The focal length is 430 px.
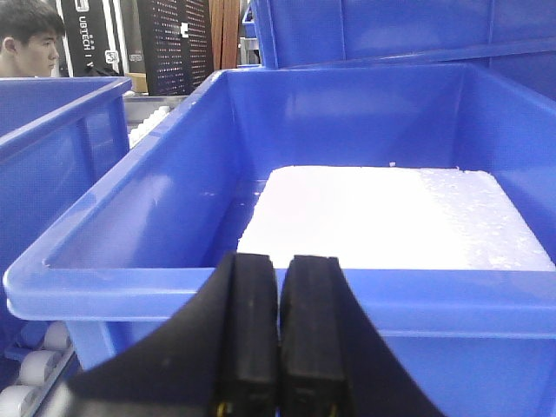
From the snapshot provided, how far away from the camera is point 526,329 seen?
0.15 m

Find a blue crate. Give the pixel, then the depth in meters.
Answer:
[382, 300], 0.151 meters

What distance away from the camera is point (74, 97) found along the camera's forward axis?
0.62m

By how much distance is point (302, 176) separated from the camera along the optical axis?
477mm

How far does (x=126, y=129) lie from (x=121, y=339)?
44.2 cm

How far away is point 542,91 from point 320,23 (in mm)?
321

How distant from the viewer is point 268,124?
634 millimetres

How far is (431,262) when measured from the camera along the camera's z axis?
1.058 feet

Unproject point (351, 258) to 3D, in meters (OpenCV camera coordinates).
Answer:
(0.065, 0.054, 0.332)

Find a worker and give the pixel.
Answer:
(28, 38)

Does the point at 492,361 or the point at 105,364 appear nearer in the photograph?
the point at 105,364

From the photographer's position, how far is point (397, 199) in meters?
0.42

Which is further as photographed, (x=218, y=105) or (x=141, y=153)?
(x=218, y=105)

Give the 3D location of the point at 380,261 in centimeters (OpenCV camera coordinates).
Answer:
(8.5, 5.6, 32.8)

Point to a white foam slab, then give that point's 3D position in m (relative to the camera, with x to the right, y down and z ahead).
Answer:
[392,218], at (0.112, 0.027, 0.387)

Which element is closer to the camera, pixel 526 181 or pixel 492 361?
pixel 492 361

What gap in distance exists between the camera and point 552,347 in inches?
6.74

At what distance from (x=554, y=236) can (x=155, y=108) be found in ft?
2.95

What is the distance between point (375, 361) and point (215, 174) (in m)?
0.44

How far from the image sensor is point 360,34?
0.59 metres
